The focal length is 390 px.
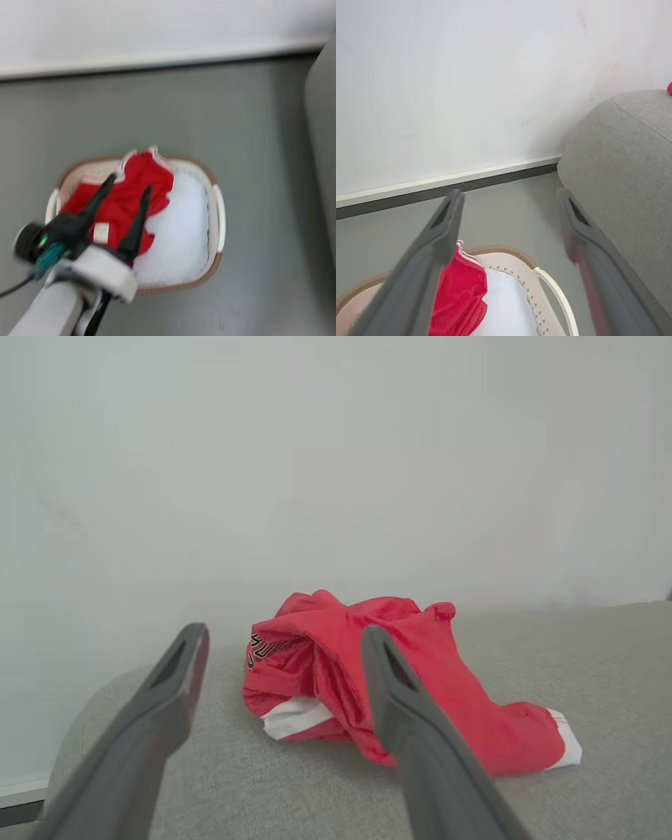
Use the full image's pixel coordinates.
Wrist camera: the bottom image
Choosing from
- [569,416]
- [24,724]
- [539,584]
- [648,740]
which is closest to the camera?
[648,740]

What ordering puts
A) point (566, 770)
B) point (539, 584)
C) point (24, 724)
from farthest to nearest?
1. point (539, 584)
2. point (24, 724)
3. point (566, 770)

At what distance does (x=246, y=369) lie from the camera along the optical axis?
375 millimetres

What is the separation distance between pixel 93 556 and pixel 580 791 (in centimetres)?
45.5

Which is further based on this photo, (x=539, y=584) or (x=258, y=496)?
(x=539, y=584)

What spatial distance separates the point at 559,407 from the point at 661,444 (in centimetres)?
29.8

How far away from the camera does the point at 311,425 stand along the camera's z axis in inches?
16.91

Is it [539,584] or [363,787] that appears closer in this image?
[363,787]

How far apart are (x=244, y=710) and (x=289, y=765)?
2.31 inches

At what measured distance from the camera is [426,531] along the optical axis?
574mm

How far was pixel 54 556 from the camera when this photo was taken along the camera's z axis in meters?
0.360

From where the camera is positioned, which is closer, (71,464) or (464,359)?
(71,464)

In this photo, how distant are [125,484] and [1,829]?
0.498 meters

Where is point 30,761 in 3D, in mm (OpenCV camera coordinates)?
(-397, 226, 437)

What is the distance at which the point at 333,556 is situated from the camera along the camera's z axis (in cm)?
51.9

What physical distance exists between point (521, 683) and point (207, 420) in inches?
15.06

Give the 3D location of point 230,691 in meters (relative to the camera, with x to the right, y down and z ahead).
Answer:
(-0.083, 0.080, 0.288)

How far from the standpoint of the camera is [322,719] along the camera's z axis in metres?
0.222

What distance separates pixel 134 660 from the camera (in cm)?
44.9

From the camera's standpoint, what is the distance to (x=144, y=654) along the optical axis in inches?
17.78

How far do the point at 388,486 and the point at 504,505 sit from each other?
0.215 metres

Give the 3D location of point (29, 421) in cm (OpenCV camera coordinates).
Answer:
(-26.6, -14.6, 30.8)

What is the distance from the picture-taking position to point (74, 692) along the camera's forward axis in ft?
1.411
